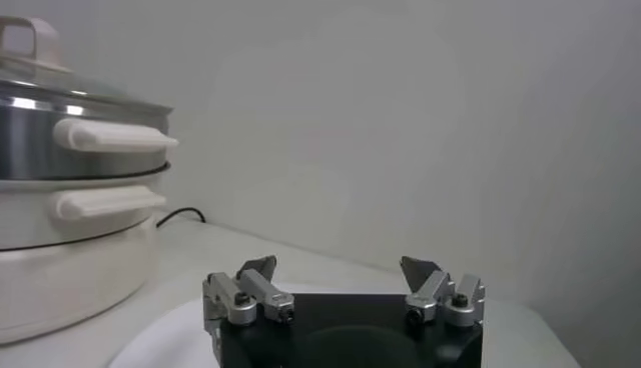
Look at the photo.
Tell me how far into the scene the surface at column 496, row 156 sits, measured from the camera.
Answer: It's about 501 millimeters away.
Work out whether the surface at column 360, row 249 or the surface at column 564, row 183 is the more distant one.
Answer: The surface at column 360, row 249, it's more distant.
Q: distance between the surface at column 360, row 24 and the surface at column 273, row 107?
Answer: Straight line: 205 millimeters.
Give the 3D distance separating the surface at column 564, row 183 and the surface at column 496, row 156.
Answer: 102 millimeters or so.
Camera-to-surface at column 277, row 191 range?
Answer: Approximately 617 millimeters.
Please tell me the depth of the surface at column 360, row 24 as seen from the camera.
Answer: 541 millimeters or so.
